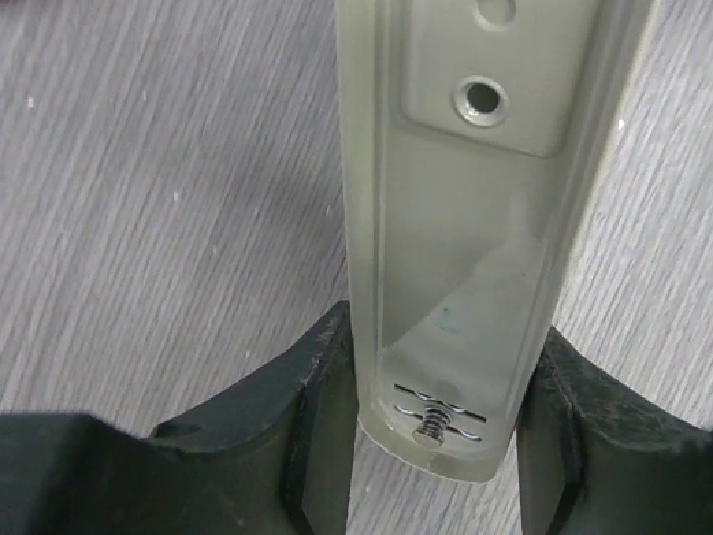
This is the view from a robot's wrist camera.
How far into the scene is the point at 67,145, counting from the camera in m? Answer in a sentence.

The depth of the point at 67,145 is 0.200 meters.

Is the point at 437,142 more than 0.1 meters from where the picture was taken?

no

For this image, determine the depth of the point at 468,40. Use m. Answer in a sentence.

The distance from the camera to the point at 468,40 is 0.065 meters.

